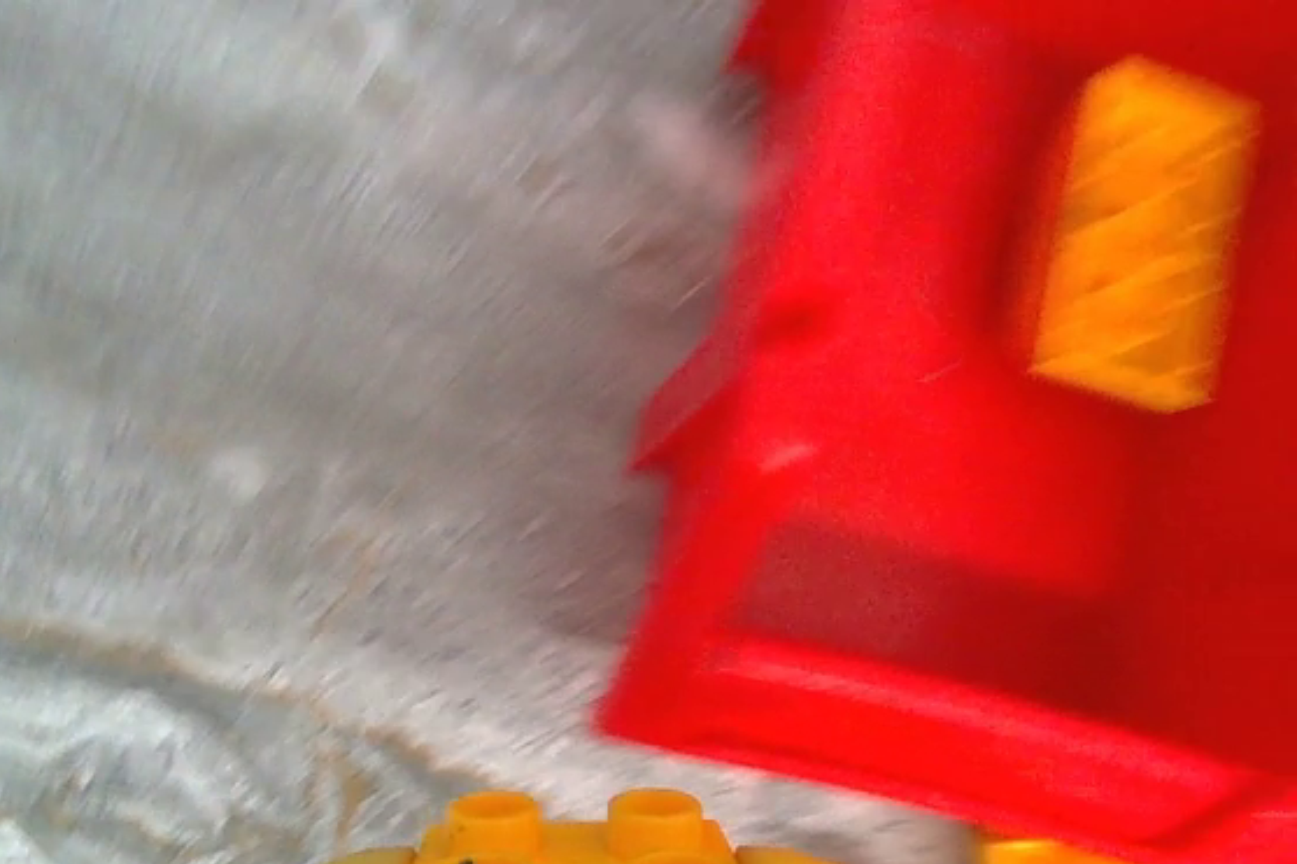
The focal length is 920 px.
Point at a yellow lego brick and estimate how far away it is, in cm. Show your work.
Position in the image: (1128, 280)
Edges: (1049, 218), (1233, 248)
Apparent size = sqrt((1233 - 1049)^2 + (248 - 218)^2) = 186 px
Real size: about 3.6 cm
Distance = focal length * real size / apparent size = 920 * 3.6 / 186 = 17.8 cm
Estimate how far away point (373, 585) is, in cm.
17.4
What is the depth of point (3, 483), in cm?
16.6
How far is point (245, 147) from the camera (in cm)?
17.8
